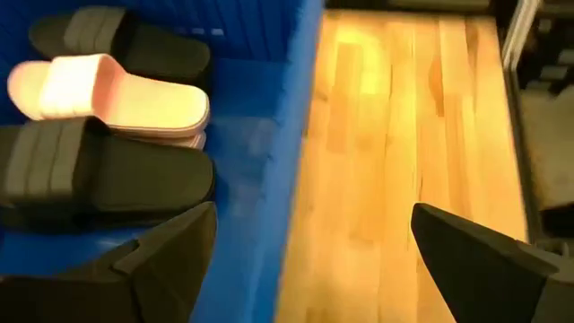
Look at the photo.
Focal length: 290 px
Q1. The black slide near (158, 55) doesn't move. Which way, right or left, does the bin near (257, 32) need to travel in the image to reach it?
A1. Left.

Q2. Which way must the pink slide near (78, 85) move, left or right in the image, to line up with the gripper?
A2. Right.

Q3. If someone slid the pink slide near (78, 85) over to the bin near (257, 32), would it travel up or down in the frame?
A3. Up.

